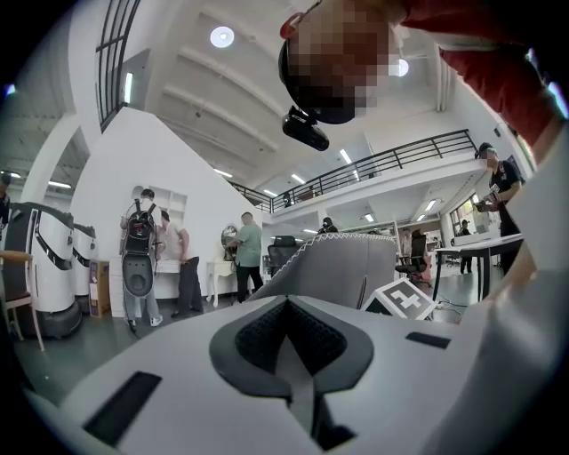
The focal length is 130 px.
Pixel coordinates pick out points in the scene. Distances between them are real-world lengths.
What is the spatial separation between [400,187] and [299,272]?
12.954 feet

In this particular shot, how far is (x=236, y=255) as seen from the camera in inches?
84.55

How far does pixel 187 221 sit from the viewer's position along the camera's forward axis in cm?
203.3

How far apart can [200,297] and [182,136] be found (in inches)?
240.23

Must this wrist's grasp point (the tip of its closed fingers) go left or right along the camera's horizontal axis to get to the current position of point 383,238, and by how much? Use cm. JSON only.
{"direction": "right", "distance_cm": 20.6}

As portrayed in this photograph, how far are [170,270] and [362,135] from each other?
612.1cm

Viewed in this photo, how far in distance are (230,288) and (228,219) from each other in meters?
1.438

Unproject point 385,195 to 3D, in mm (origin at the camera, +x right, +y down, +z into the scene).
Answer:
(2734, -927, 3053)

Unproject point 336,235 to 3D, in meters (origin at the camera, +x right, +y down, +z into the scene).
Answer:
(0.081, 0.010, 0.197)

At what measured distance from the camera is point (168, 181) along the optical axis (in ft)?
6.039

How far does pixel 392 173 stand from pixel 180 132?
7413 millimetres

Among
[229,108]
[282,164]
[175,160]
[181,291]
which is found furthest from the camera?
[282,164]

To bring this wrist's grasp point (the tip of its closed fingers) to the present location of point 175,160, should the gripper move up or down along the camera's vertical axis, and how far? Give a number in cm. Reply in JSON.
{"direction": "up", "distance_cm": 136.2}

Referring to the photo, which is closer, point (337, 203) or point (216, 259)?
point (216, 259)

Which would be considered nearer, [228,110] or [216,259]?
[216,259]

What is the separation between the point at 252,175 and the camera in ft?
22.140

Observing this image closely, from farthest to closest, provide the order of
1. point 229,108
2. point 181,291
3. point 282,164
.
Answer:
point 282,164
point 229,108
point 181,291

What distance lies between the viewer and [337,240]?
0.644ft

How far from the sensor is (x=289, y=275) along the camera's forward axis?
0.183 metres

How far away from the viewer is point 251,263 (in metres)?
2.133

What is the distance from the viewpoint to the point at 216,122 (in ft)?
12.770

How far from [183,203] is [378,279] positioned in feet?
8.860

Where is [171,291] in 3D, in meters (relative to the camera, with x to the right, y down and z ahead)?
(-1.792, 0.999, 1.657)

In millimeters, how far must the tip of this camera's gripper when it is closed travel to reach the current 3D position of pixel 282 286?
84

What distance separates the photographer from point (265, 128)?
178.20 inches

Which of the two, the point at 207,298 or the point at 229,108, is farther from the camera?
the point at 229,108

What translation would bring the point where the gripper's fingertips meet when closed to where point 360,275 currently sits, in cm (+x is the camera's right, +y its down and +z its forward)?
(13.1, 3.0, 10.8)
